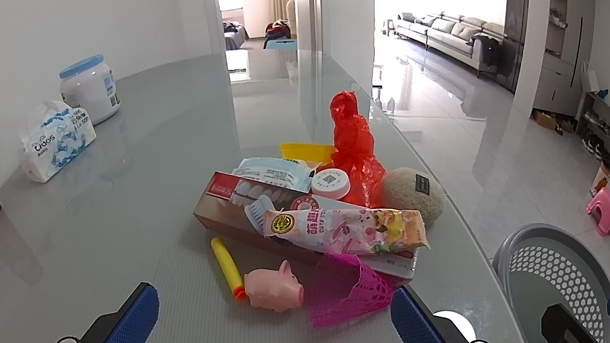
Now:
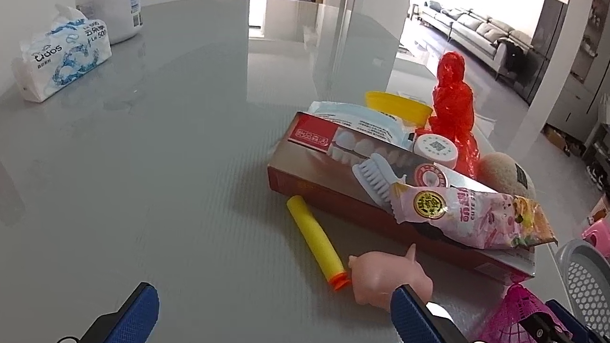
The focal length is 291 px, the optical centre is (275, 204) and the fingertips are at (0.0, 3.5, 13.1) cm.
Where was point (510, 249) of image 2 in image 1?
[372, 255]
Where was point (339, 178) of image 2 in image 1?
[235, 216]
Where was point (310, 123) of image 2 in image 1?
[221, 179]
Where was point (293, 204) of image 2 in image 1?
[213, 238]
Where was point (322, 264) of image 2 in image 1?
[228, 281]
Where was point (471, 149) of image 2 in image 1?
[368, 173]
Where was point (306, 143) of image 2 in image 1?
[217, 194]
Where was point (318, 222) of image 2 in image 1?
[228, 249]
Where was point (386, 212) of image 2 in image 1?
[261, 235]
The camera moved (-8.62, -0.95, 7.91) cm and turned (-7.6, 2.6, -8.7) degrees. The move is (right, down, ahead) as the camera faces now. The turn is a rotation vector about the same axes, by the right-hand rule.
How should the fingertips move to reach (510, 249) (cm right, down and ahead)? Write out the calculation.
In image 1: (372, 255)
Lens distortion: too large to triangulate
Depth ~ 13.9 cm
Right of the camera ~ 15.0 cm
Down from the camera ~ 2.8 cm
From the fingertips = (right, down, depth) - fingertips = (15.0, 2.8, 13.9) - (0.0, 3.5, 13.1) = (15.0, -0.7, 0.8) cm
Would the fingertips close on that exact spot? no
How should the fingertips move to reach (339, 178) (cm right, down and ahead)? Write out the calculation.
In image 1: (235, 216)
Lens distortion: small
Without the rotation = (235, 216) rotated by (7.6, -2.6, 8.7) degrees = (223, 170)
Parallax in x = 223 - 339 = -116 px
Pixels from centre = 223 - 275 = -52 px
Depth = (focal length * move right - pixels from centre * move ahead) / parallax = (291 * (-8.62) - (-52) * 7.91) / (-116) = (-2508.42 - (-411.32)) / (-116) = -2097.1 / (-116) = 18.1 cm
Right of the camera = (x - centre x) * depth / focal length = (339 - 275) * 18.1 / 291 = 4.0 cm
Down from the camera = (y - centre y) * depth / focal length = (178 - 204) * 18.1 / 291 = -1.6 cm
From the fingertips = (right, down, depth) - fingertips = (4.0, -1.6, 18.1) - (0.0, 3.5, 13.1) = (4.0, -5.1, 5.0) cm
Would the fingertips close on that exact spot? no
